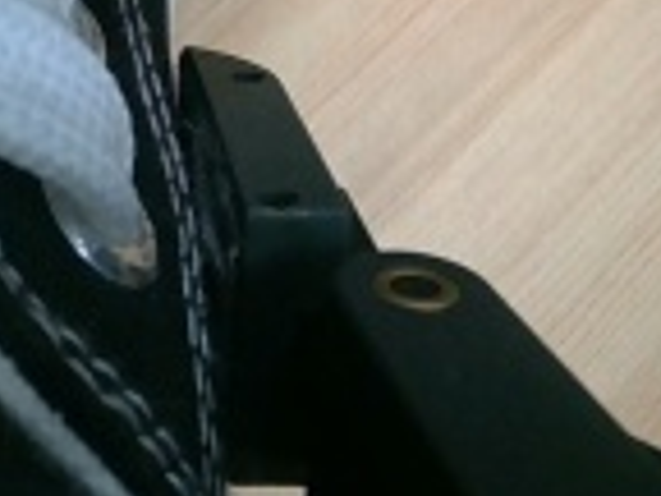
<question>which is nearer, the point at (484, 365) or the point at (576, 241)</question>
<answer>the point at (484, 365)</answer>
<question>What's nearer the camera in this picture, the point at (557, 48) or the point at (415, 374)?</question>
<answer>the point at (415, 374)</answer>
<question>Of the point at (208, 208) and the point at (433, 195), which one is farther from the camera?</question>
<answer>the point at (433, 195)</answer>
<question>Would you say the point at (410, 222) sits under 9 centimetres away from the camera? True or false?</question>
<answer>false</answer>
